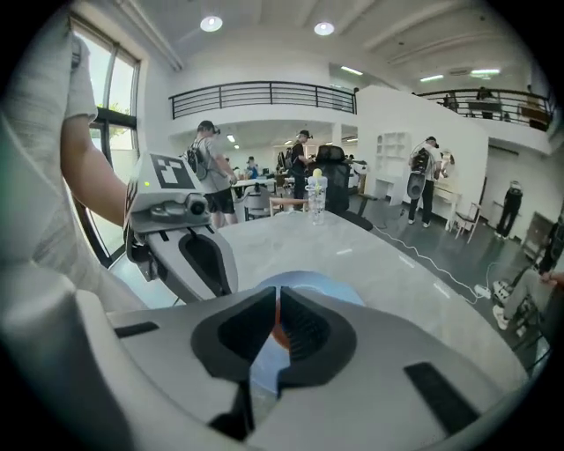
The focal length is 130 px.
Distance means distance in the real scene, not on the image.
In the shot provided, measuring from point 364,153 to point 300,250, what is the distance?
446.8 cm

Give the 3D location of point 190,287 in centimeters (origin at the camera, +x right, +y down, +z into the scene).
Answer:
(-7.4, 5.4, 9.1)

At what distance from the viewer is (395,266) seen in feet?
1.012

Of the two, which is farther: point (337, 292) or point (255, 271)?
point (255, 271)

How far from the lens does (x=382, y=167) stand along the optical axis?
2999 millimetres

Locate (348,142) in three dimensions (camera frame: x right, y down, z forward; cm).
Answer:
(256.3, -304.4, 432.1)

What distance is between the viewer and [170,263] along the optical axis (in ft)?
0.298

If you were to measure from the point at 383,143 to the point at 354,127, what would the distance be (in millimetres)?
1329

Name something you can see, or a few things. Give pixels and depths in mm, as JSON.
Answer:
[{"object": "plate", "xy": [334, 287], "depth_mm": 261}]

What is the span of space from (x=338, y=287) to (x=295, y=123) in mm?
4438

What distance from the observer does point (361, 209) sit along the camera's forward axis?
4.201 ft

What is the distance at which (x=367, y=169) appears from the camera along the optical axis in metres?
3.391

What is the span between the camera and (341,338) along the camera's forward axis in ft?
0.129

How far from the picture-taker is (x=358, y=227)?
53.6 centimetres

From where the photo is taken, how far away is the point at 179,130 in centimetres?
256.2

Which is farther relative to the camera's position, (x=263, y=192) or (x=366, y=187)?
(x=366, y=187)

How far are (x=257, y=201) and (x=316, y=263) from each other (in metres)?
1.099

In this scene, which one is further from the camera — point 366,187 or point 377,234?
point 366,187
